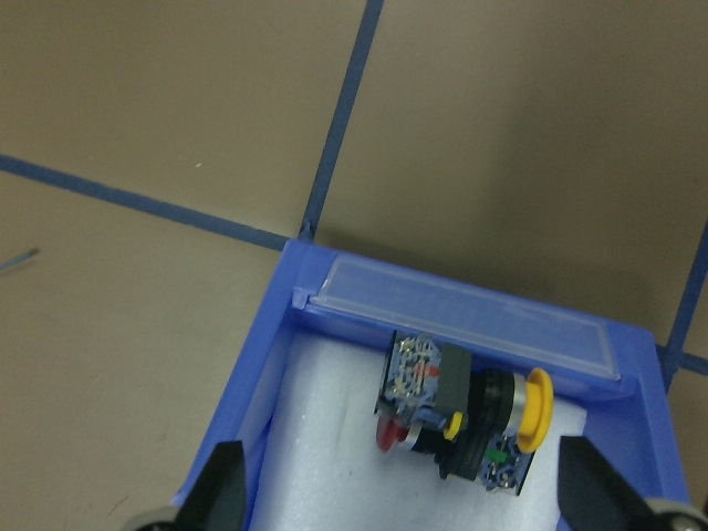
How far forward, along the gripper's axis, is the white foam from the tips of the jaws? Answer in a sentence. Along the gripper's pointing direction, the white foam lies ahead of the fingertips by 4.8 inches.
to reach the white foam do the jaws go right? No.
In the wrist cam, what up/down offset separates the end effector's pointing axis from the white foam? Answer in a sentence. In the wrist camera image, the vertical offset of the white foam from the gripper's pointing line is 3.0 inches down.
